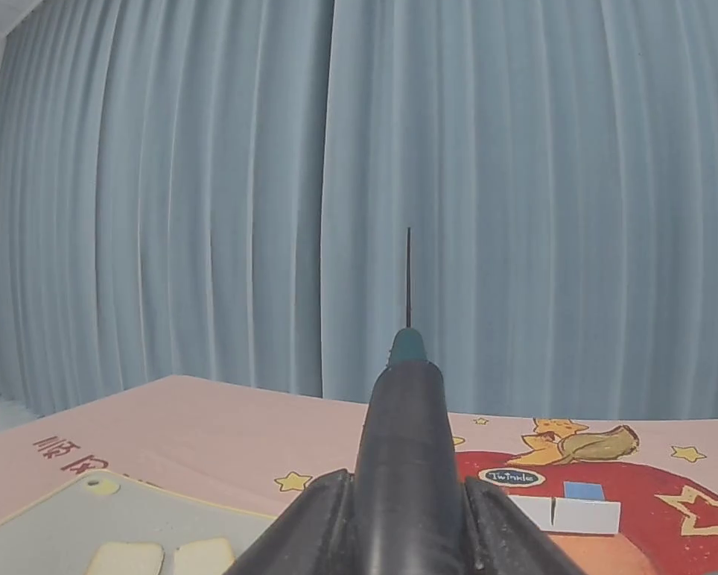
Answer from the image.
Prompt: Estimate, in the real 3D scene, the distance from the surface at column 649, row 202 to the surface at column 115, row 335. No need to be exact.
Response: 200 centimetres

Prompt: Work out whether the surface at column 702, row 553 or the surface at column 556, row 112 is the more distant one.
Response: the surface at column 556, row 112

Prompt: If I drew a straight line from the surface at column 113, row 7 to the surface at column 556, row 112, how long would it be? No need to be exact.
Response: 213 centimetres

